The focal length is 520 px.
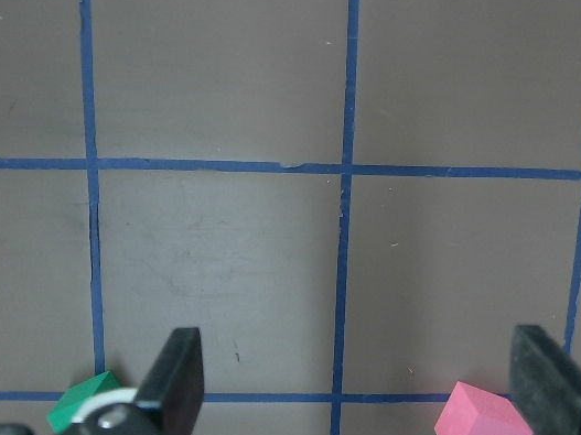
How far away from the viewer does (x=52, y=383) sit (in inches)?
21.08

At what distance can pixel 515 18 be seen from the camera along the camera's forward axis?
465 millimetres

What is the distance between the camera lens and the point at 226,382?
1.754 ft

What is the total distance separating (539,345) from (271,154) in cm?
38.5

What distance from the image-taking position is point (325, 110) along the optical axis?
48.3cm

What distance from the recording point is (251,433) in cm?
54.5

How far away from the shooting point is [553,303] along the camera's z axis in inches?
20.34

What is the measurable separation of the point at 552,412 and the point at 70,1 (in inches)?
19.51

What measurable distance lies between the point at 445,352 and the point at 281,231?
0.212 meters

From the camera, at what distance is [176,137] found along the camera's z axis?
0.489m

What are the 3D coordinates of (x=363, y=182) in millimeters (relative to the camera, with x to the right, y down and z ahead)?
(70, -34, 495)

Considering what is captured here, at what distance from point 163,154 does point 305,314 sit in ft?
0.685

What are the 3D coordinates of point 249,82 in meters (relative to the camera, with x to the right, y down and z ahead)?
(-0.038, -0.125, 0.479)

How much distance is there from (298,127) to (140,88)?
149 millimetres

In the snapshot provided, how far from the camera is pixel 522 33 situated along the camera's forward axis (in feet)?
1.535

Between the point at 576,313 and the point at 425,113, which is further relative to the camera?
the point at 576,313

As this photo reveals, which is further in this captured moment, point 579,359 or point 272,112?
point 579,359

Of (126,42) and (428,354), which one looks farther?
(428,354)

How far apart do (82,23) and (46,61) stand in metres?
0.047

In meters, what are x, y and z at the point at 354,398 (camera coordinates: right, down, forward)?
(0.067, 0.189, 0.537)

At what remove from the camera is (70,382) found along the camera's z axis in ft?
1.755
